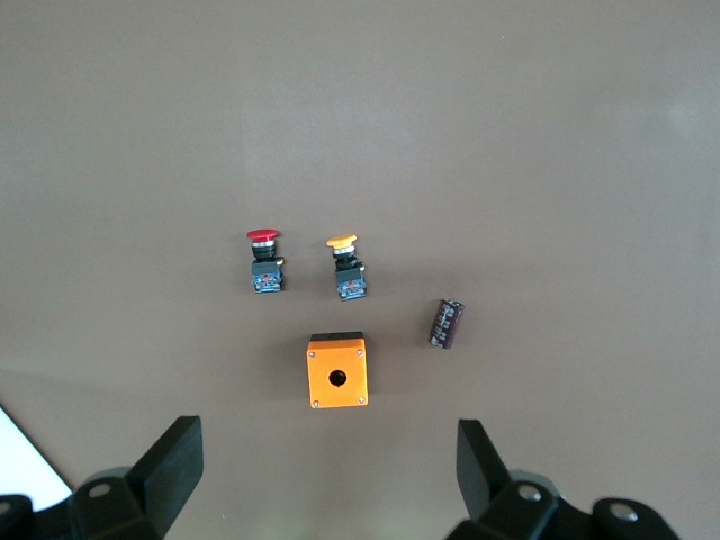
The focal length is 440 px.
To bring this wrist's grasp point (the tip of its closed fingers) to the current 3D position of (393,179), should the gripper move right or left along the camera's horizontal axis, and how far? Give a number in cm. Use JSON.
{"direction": "right", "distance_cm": 5.0}

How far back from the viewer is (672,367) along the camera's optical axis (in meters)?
0.618

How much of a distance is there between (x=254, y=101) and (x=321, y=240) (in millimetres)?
189

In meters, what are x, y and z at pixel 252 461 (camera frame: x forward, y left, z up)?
(0.627, 0.160, -0.275)

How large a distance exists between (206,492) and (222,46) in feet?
1.998

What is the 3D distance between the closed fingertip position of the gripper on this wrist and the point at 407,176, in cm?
43.8

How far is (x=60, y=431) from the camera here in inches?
23.99

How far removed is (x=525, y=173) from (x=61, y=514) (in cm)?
56.7

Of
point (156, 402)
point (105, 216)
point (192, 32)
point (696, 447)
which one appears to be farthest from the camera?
point (696, 447)

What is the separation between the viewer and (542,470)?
0.645 m

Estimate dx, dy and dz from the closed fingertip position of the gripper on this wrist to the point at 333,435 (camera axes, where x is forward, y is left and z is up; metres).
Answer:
(0.459, 0.031, -0.176)

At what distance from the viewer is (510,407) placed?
24.54 inches

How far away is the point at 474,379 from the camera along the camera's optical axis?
61.3 centimetres

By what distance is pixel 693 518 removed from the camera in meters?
0.668

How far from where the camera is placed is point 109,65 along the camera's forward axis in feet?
1.707

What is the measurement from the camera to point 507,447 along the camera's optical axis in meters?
0.636

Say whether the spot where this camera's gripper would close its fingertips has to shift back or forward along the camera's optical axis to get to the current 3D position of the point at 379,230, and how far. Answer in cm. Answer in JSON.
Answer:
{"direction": "forward", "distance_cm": 40.5}

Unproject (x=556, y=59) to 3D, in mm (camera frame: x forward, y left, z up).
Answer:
(534, -239, 263)

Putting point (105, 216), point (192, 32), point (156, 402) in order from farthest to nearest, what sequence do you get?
point (156, 402) → point (105, 216) → point (192, 32)

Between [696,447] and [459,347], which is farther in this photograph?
[696,447]

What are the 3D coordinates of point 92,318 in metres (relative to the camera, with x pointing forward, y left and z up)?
(0.580, 0.363, -0.063)

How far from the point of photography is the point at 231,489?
0.635 metres

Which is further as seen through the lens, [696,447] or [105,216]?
[696,447]

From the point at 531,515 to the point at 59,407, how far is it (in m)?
0.699

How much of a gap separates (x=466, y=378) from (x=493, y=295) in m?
0.125

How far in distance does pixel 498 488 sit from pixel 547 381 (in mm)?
562

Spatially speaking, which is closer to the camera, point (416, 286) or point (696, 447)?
point (416, 286)
